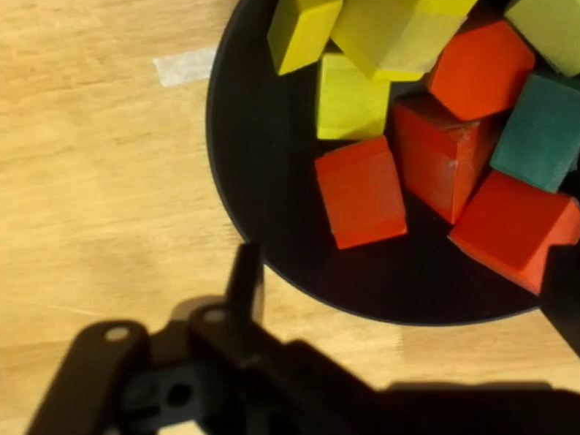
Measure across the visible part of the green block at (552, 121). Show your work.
Actual size: about 4.2 cm
Edge pixels: (524, 181), (573, 78)
Size in the image = sqrt((573 - 524)^2 + (181 - 78)^2) = 114 px
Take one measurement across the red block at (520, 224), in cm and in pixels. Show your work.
Actual size: about 3.6 cm
Edge pixels: (494, 270), (540, 191)
Size in the image = sqrt((540 - 494)^2 + (270 - 191)^2) = 91 px
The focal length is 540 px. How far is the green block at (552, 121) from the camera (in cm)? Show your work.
Depth = focal length * actual size / size in the image = 540 * 4.2 / 114 = 19.9 cm
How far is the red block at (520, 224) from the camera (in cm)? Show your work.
Depth = focal length * actual size / size in the image = 540 * 3.6 / 91 = 21.4 cm
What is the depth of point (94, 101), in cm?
24.3
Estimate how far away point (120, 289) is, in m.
0.313
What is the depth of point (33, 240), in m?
0.293
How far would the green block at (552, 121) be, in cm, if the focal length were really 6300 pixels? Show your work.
Depth = focal length * actual size / size in the image = 6300 * 4.2 / 114 = 232.1 cm
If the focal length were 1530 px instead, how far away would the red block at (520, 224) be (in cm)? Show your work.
Depth = focal length * actual size / size in the image = 1530 * 3.6 / 91 = 60.5 cm
